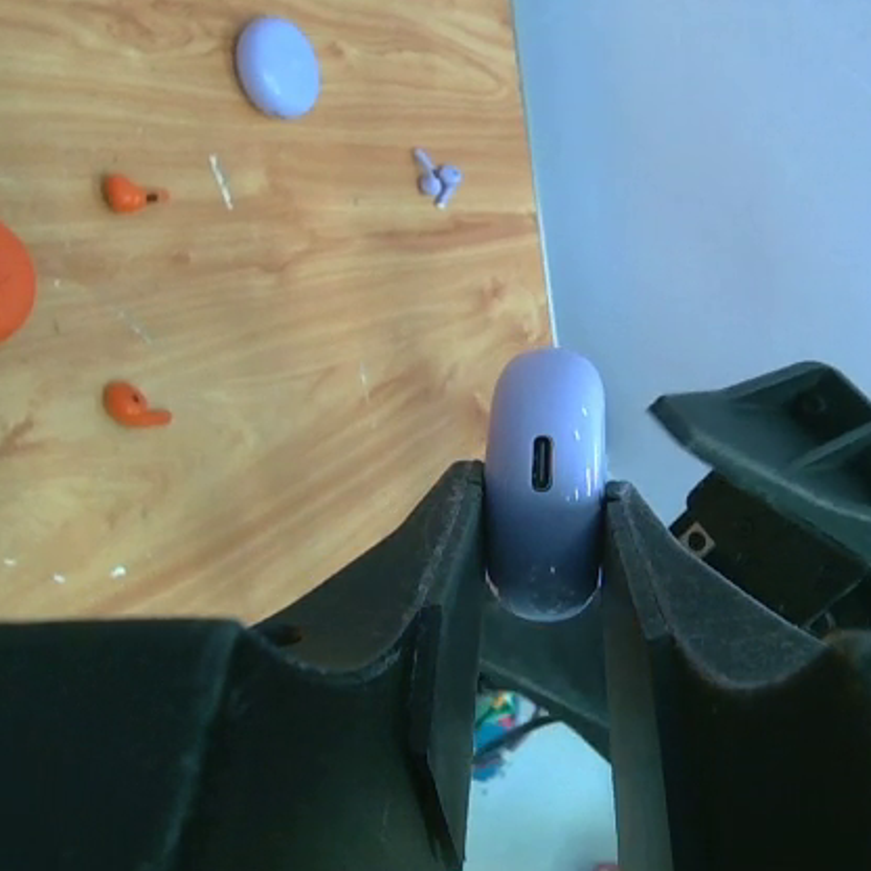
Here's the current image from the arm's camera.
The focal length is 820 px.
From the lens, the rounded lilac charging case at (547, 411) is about 13 centimeters away.
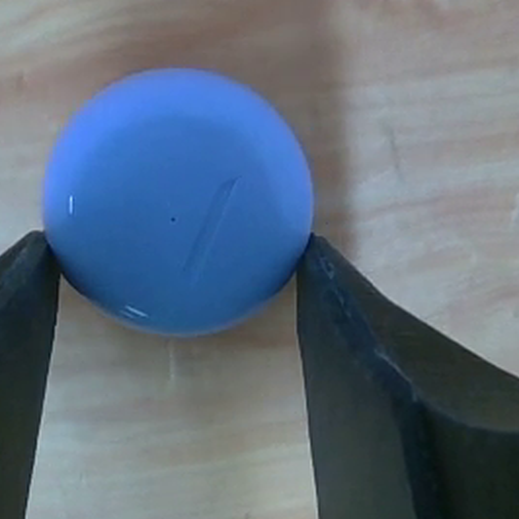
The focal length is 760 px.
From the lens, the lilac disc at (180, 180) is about 13 centimeters away.
